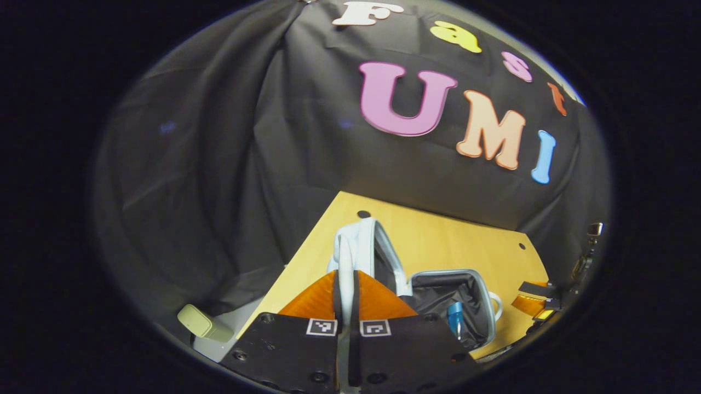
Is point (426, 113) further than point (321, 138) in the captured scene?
No

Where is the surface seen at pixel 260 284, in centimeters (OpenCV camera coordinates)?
(-46.8, 50.1, 73.9)

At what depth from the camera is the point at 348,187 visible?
718 mm

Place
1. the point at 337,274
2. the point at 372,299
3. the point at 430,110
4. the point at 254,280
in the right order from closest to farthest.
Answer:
the point at 372,299 < the point at 337,274 < the point at 430,110 < the point at 254,280

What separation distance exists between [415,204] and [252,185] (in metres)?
0.683

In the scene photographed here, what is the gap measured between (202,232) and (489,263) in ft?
3.410

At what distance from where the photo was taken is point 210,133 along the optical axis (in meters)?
0.386

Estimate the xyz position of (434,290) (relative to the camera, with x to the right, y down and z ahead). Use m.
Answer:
(0.212, 0.255, 0.348)

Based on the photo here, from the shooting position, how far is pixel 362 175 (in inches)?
26.34

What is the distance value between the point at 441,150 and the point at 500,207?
1.474ft

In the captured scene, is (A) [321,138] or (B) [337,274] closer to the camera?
(B) [337,274]

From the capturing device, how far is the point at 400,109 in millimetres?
484

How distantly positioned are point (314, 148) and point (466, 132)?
56.7 cm

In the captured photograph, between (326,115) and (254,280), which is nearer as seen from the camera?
(326,115)

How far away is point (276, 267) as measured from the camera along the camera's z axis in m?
0.841

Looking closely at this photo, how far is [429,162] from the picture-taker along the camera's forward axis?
56.8 centimetres

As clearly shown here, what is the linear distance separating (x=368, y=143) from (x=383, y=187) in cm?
20.6

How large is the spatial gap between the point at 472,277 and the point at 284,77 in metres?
0.957

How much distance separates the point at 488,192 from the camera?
56.5 cm

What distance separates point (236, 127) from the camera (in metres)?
0.467

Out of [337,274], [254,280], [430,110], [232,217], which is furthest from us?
[254,280]

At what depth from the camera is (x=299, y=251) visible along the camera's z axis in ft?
1.455

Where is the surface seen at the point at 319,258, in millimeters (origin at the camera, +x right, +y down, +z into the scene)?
(-81, 172, 434)
